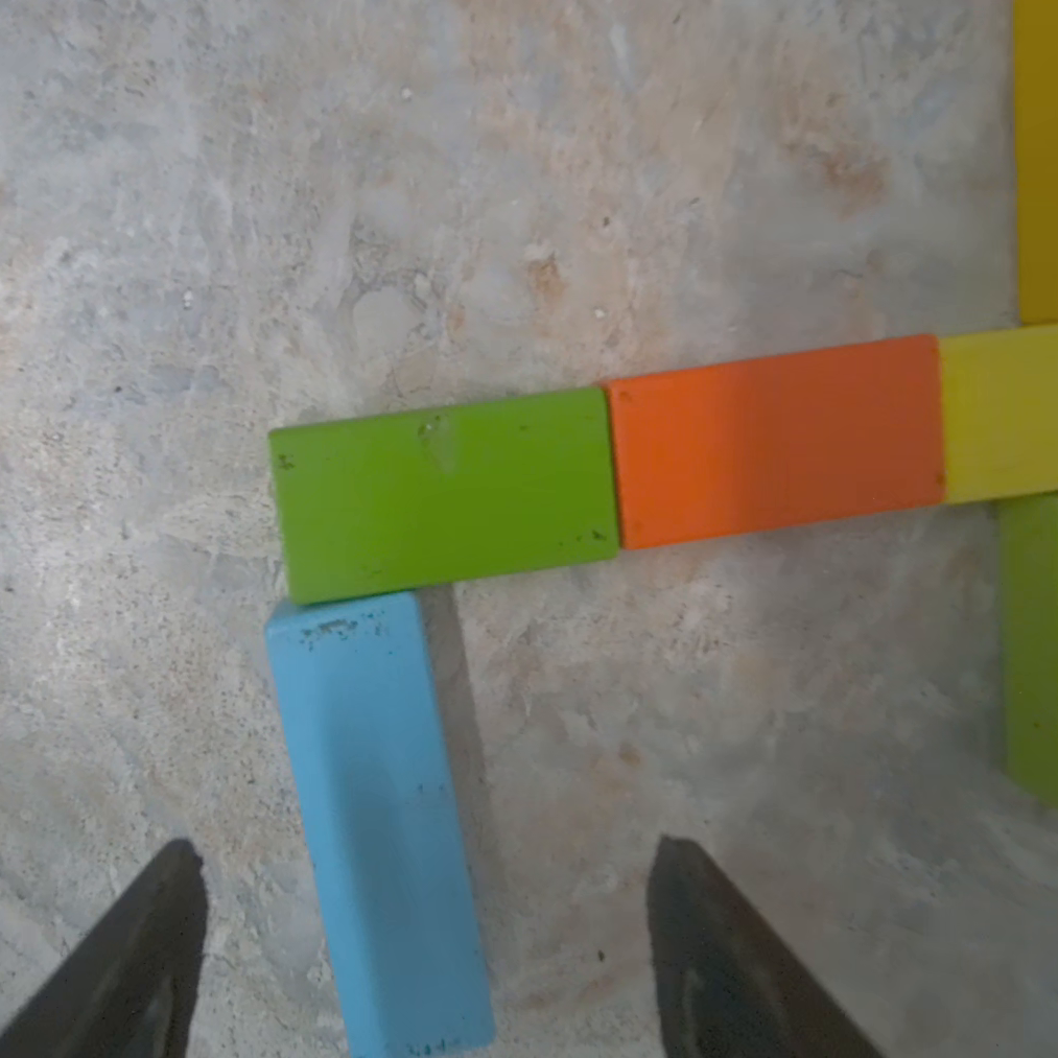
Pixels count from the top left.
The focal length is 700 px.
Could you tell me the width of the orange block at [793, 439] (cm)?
3.0 cm
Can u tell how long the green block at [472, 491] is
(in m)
0.061 m
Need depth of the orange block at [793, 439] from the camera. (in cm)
13.0 cm
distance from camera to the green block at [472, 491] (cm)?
12.7 cm
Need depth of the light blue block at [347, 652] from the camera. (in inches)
5.1 in
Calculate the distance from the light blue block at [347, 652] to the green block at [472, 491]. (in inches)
1.4 in
